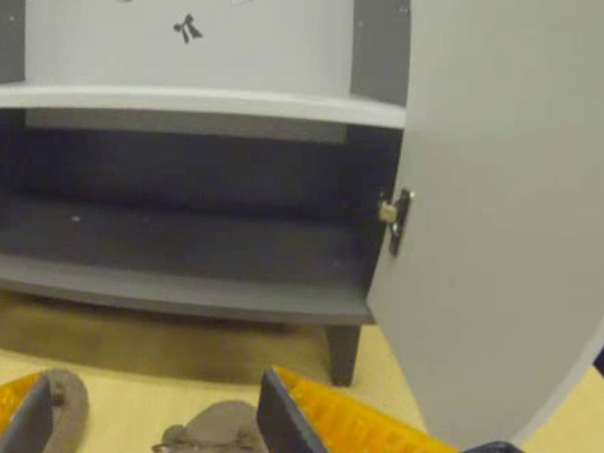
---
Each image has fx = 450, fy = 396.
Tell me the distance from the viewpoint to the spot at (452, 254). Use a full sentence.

From the lens, the spot at (452, 254) is about 284 millimeters away.

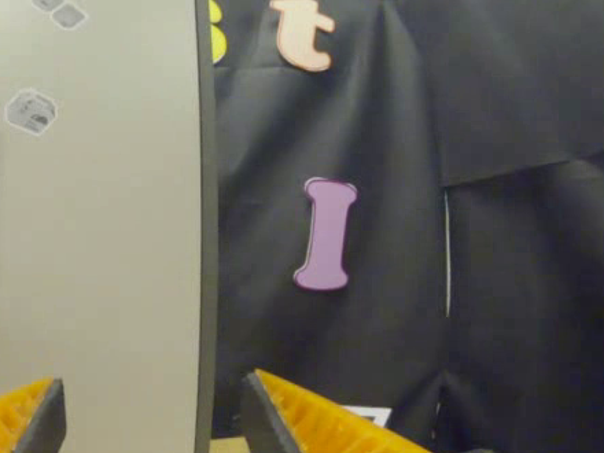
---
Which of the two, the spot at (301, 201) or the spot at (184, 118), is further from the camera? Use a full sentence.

Out of the spot at (301, 201) and the spot at (184, 118), the one further from the camera is the spot at (301, 201).

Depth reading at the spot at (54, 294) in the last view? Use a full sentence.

The distance from the camera to the spot at (54, 294) in the last view is 338 millimeters.

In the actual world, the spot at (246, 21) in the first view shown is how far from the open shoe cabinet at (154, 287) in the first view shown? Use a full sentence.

The open shoe cabinet at (154, 287) in the first view shown lies at a distance from the spot at (246, 21) in the first view shown of about 425 millimeters.

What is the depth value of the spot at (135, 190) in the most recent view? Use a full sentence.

The spot at (135, 190) in the most recent view appears at a camera distance of 382 millimeters.

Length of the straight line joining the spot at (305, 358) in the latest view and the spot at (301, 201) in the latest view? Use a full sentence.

As the crow flies, the spot at (305, 358) in the latest view to the spot at (301, 201) in the latest view is 443 millimeters.

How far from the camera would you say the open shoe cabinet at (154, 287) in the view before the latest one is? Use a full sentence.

The distance from the camera to the open shoe cabinet at (154, 287) in the view before the latest one is 388 millimeters.

